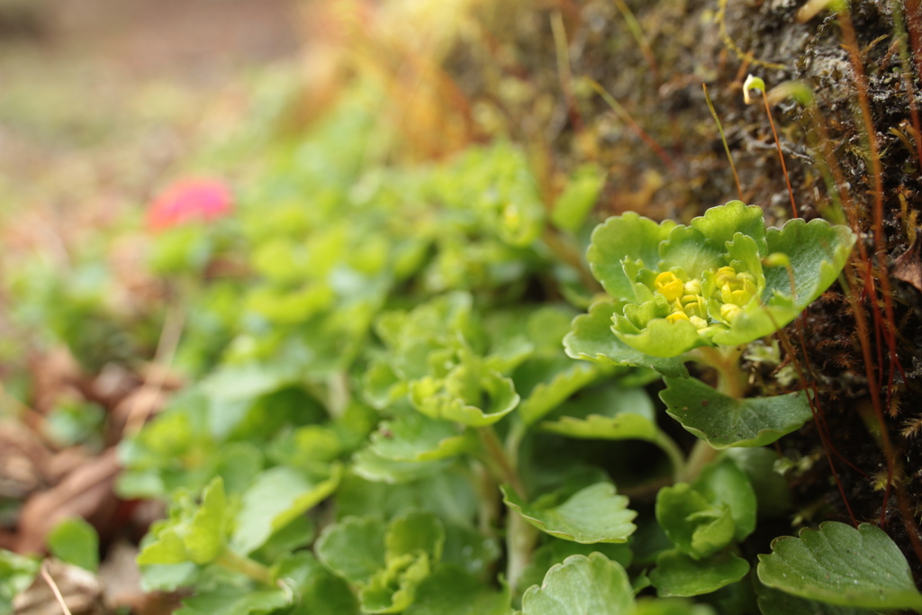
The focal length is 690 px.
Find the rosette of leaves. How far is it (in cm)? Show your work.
Position in the image: (702, 281)
Endpoints: (575, 322), (852, 245)
Size in the image = sqrt((852 - 575)^2 + (322 - 245)^2) = 288 px
Actual size ≈ 2.9 cm
Depth = focal length * actual size / size in the image = 690 * 2.9 / 288 = 6.9 cm
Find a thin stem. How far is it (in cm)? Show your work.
Position in the image: (725, 386)
Endpoints: (692, 479), (730, 346)
Size in the image = sqrt((730 - 692)^2 + (479 - 346)^2) = 138 px
Actual size ≈ 1.5 cm
Depth = focal length * actual size / size in the image = 690 * 1.5 / 138 = 7.5 cm
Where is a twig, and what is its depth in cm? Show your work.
Position in the image: (159, 370)
Endpoints: (130, 434), (182, 307)
Size in the image = sqrt((182 - 130)^2 + (434 - 307)^2) = 137 px
Actual size ≈ 3.1 cm
Depth = focal length * actual size / size in the image = 690 * 3.1 / 137 = 15.6 cm
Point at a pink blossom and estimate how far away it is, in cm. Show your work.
Position in the image: (190, 203)
Endpoints: (148, 215), (230, 192)
Size in the image = sqrt((230 - 148)^2 + (215 - 192)^2) = 85 px
Actual size ≈ 2.3 cm
Depth = focal length * actual size / size in the image = 690 * 2.3 / 85 = 18.7 cm
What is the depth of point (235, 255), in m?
0.183
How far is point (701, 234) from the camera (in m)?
0.072
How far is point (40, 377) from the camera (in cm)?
16.5
